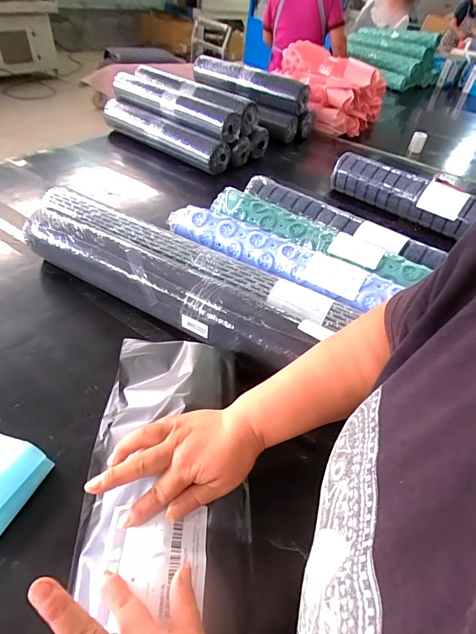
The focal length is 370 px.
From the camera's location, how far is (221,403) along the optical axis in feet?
1.543

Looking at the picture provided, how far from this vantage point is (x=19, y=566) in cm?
38.7

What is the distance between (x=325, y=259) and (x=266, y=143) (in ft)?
2.443

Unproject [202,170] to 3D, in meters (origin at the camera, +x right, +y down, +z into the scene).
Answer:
(-0.108, -0.445, 1.111)

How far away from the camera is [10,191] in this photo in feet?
2.993

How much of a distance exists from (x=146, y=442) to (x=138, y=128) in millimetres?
1112

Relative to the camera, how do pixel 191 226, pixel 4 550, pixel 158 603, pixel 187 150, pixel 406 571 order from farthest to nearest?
1. pixel 187 150
2. pixel 191 226
3. pixel 4 550
4. pixel 158 603
5. pixel 406 571

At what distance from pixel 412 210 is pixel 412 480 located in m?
0.938

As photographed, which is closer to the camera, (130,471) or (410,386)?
(410,386)

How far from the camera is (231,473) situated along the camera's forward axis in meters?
0.360

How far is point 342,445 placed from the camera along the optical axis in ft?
0.862

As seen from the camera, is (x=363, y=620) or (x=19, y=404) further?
(x=19, y=404)

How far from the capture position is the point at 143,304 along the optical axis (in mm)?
621

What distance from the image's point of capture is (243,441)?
368 millimetres

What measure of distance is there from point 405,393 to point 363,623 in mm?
121

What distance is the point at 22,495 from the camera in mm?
419

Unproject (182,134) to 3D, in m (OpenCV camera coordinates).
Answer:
(-0.170, -0.554, 1.115)

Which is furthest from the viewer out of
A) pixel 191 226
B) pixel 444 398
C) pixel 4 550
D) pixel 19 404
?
pixel 191 226

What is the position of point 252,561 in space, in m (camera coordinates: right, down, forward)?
(0.015, 0.266, 0.399)

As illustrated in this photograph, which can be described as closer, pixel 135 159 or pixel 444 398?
pixel 444 398

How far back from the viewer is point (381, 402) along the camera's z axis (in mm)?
246

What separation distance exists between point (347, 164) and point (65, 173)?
0.790 meters

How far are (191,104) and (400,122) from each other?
1.828 metres
